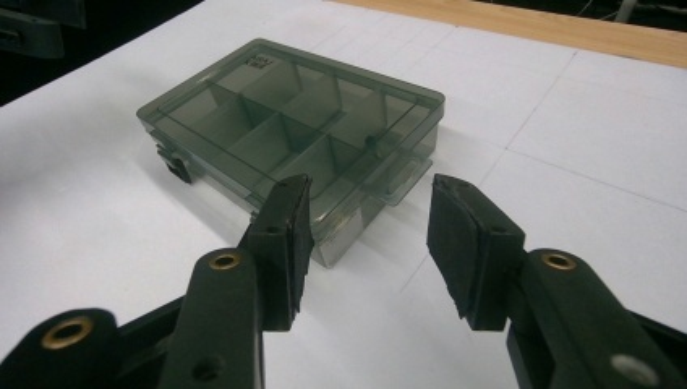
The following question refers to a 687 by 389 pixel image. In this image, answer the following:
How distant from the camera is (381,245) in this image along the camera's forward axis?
22.0cm

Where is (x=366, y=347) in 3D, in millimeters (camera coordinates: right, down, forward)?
(13, 80, 183)

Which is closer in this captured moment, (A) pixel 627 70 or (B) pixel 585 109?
(B) pixel 585 109

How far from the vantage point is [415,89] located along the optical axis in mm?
242

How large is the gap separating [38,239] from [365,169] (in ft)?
0.857

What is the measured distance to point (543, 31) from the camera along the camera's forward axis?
376 millimetres

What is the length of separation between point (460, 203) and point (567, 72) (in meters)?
0.290

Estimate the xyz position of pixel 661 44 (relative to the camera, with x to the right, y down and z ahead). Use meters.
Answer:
(0.300, -0.141, 0.330)

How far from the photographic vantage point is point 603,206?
0.214 metres

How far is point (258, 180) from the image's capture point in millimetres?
202

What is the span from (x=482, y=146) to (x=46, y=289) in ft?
1.054

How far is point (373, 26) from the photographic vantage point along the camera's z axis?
0.408 meters

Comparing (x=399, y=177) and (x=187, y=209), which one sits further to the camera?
(x=187, y=209)

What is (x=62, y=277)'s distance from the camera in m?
0.241

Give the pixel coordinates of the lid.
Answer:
[300, 120]

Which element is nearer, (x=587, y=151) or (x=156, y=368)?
(x=156, y=368)

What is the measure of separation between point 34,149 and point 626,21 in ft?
5.865

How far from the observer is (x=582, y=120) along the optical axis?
262 millimetres
